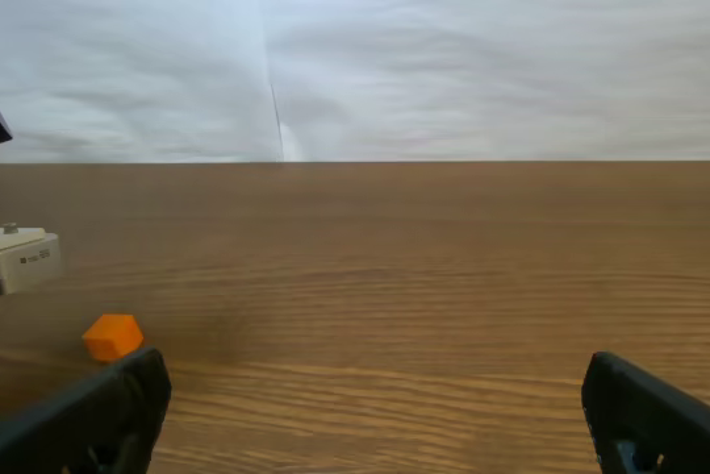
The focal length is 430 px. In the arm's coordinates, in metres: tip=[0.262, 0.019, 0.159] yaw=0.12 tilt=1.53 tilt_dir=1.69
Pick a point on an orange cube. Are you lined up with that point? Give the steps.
Orange cube: pixel (115, 335)
Spot straight below the gripper: below the image
Error right in the image ≈ -0.209 m
Error up in the image ≈ 0.171 m
Image right, in the arm's axes = (cos(yaw), sin(yaw)) = (cos(0.12), sin(0.12)) = (0.993, 0.120)
Image up, in the arm's axes = (-sin(yaw), cos(yaw)) = (-0.120, 0.993)
Move = error right * image right + error up * image up = -0.209 * (0.993, 0.120) + 0.171 * (-0.120, 0.993) = (-0.228, 0.145) m
Goal = tip + move = (0.262, 0.019) + (-0.228, 0.145) = (0.034, 0.164) m
Length of the move = sqrt((-0.228)^2 + 0.145^2) = 0.270 m
Lined up (within 0.02 m)? 0.270 >= 0.02, so no
